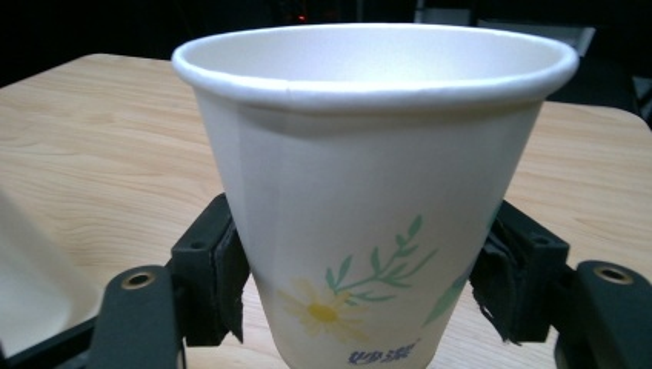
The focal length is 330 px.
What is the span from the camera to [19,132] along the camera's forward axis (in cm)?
38.1

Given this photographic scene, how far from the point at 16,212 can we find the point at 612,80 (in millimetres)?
1080

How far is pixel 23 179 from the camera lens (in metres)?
0.311

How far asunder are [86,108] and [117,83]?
7.2cm

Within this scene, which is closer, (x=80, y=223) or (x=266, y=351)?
(x=266, y=351)

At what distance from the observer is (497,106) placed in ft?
0.139

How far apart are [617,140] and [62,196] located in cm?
50.3

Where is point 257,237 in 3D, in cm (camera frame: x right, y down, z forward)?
(-1.3, 1.0, 6.3)

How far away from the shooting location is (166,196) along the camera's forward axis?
0.280m

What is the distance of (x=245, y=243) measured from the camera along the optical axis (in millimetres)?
70

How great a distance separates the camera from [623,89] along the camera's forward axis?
0.760 m

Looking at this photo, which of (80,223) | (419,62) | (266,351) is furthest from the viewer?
(80,223)

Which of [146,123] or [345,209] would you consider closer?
[345,209]

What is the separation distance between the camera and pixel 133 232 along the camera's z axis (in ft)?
0.822

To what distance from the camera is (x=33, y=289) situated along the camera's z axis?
186mm

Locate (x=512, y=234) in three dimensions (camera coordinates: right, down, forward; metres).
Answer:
(0.042, 0.011, 0.074)

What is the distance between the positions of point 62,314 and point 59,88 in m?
0.427

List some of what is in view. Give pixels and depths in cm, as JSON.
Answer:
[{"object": "white paper cup", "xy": [369, 200], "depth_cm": 4.9}]
